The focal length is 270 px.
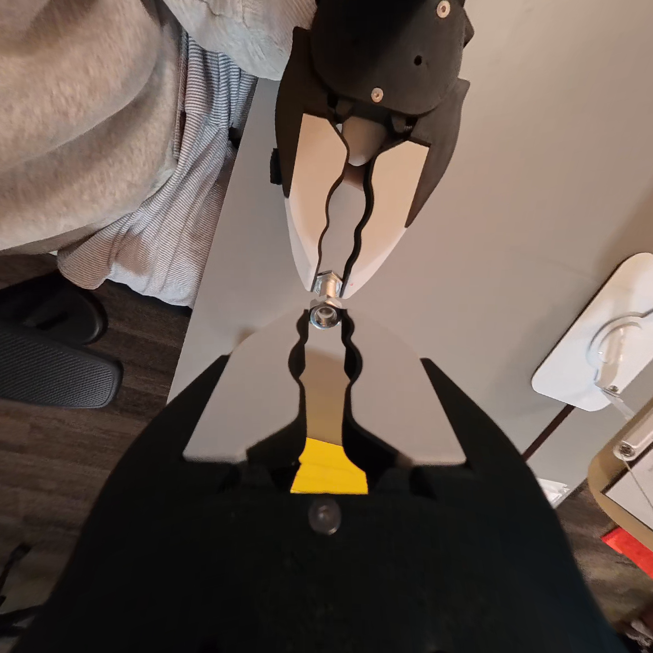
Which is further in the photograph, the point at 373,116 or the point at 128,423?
the point at 128,423

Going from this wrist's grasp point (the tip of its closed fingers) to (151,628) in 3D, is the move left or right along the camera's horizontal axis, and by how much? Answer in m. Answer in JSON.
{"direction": "left", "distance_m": 0.024}

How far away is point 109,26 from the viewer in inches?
7.71

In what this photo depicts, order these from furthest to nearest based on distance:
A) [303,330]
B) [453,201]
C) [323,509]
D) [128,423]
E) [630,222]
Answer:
1. [128,423]
2. [630,222]
3. [453,201]
4. [303,330]
5. [323,509]

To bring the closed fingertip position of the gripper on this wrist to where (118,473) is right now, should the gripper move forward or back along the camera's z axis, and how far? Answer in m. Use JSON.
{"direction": "back", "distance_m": 0.086}

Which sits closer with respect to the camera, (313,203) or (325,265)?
(313,203)

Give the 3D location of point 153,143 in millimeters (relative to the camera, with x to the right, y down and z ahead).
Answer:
(-162, -171, 256)

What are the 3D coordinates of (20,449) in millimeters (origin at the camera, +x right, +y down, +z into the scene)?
(-1370, 548, 1226)

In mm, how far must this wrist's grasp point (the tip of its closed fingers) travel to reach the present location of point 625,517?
404

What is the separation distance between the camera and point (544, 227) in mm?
327

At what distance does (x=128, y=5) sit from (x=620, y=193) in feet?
1.67

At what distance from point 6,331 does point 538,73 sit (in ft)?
1.90

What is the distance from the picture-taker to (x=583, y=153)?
29.9 cm

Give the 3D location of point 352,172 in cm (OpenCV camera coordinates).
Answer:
(1.8, -10.7, 19.0)

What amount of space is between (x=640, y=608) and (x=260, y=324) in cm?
464.9

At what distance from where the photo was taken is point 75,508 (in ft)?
4.57

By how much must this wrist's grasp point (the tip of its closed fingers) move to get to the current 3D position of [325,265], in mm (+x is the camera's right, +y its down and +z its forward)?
(0, -64, 175)

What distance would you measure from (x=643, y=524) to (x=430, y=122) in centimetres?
43.1

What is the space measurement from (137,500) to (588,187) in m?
0.47

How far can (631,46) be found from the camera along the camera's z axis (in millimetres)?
265

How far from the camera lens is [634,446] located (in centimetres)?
28.0

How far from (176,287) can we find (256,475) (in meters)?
0.39

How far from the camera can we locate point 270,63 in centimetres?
21.7

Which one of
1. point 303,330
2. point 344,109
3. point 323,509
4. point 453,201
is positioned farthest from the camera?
point 453,201

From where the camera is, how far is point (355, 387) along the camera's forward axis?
0.08 m

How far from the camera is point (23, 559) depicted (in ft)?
4.90

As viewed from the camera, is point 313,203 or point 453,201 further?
point 453,201
